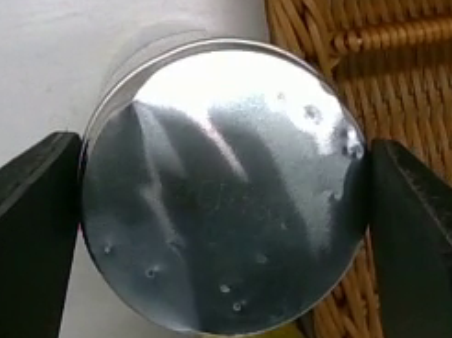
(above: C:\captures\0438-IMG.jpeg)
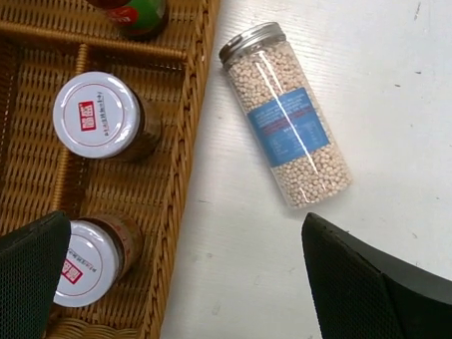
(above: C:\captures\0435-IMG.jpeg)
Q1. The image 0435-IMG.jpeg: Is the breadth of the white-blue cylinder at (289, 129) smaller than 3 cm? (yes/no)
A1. no

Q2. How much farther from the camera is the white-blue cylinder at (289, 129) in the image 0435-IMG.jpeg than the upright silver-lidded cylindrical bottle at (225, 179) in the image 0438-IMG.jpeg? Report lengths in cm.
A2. 17.2

